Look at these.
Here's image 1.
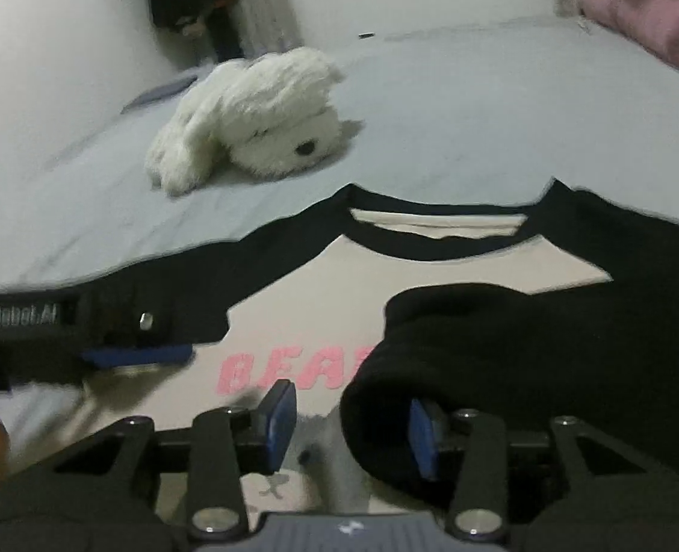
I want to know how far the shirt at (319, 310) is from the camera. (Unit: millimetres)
244 millimeters
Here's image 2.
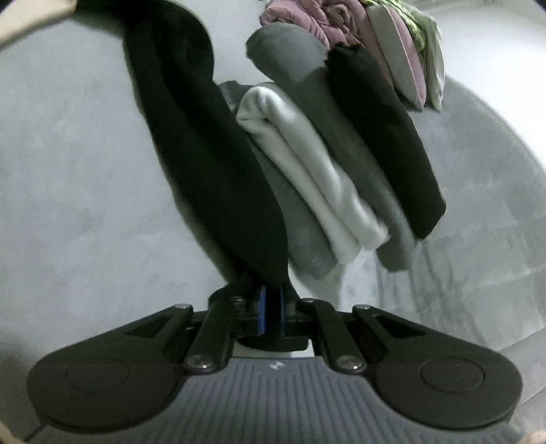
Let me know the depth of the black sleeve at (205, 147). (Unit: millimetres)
147 millimeters
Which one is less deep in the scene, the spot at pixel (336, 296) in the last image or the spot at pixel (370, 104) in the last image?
The spot at pixel (370, 104) in the last image
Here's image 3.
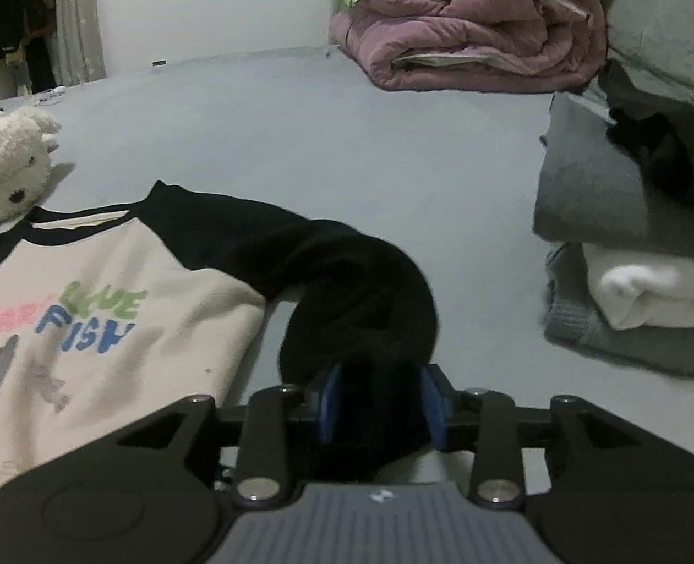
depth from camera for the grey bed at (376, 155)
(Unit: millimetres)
427 millimeters
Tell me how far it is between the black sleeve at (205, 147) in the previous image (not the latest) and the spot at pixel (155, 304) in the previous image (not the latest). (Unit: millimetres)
96 millimeters
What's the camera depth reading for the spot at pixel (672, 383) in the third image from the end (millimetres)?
138 millimeters
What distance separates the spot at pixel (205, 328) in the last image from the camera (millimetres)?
216 millimeters
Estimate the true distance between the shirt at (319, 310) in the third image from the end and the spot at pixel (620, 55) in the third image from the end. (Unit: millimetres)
735 millimeters
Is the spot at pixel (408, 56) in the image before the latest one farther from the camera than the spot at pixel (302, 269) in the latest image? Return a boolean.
True
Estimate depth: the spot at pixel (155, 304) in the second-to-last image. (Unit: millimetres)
106 millimeters
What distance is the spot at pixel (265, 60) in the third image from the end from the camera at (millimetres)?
418 millimeters
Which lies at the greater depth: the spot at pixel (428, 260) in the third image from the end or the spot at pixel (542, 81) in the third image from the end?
The spot at pixel (542, 81) in the third image from the end
